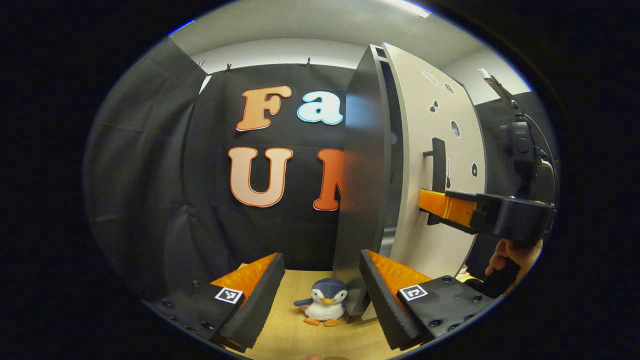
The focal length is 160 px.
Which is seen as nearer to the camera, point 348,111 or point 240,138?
point 348,111

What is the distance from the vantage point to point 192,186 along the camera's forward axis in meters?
0.649

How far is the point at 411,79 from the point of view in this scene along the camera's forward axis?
233 mm

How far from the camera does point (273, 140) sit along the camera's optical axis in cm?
70.9

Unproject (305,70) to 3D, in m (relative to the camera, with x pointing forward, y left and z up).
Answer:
(0.731, 0.078, 0.760)

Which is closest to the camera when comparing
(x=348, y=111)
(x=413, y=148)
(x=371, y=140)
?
(x=413, y=148)

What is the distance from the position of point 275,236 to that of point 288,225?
0.095m

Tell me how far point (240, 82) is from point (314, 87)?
1.482 ft

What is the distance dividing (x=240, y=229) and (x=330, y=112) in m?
0.806

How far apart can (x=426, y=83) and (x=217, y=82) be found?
1.075 metres

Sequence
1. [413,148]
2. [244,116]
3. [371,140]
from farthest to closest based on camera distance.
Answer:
[244,116], [371,140], [413,148]

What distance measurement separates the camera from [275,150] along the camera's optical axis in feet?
2.289

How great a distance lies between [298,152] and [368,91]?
0.448m

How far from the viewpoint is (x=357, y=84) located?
1.414ft

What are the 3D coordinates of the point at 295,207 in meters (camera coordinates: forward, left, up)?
(0.712, 0.103, -0.127)

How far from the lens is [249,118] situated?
0.697m

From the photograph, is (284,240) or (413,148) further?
(284,240)

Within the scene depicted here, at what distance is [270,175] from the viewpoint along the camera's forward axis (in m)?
0.705

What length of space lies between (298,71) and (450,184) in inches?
38.24

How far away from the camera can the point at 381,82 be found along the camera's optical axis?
26.7cm

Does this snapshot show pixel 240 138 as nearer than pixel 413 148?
No

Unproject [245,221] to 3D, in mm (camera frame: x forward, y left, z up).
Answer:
(708, 356, -216)

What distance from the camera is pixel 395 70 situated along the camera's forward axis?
22.7 centimetres
